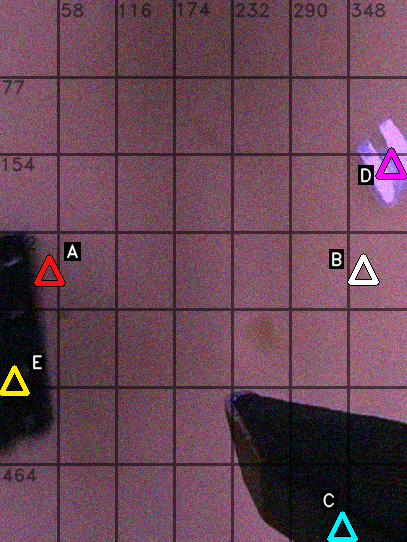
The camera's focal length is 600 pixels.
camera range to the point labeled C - 6.3 cm
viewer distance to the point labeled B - 18.7 cm
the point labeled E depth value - 18.8 cm
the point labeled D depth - 18.4 cm
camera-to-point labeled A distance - 19.3 cm
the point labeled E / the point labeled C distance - 14.6 cm
